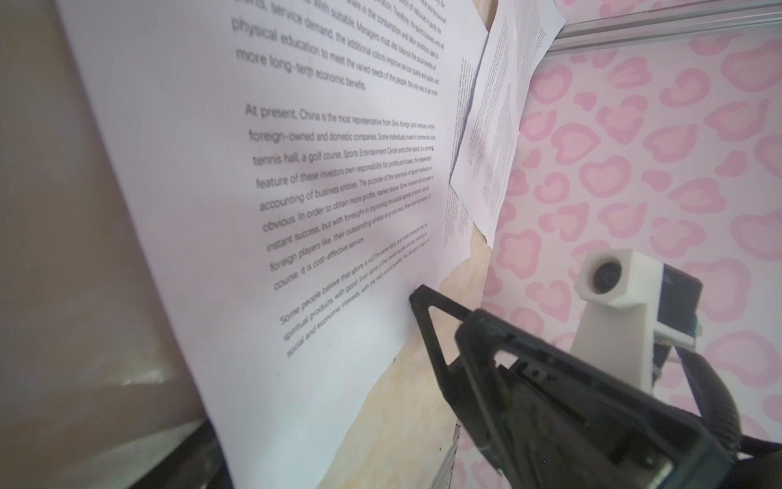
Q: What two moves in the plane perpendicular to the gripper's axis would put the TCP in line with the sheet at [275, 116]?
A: 3.1 centimeters left / 8.3 centimeters up
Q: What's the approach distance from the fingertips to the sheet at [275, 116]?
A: approximately 3.1 centimeters
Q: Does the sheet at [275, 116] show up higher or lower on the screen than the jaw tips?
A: higher
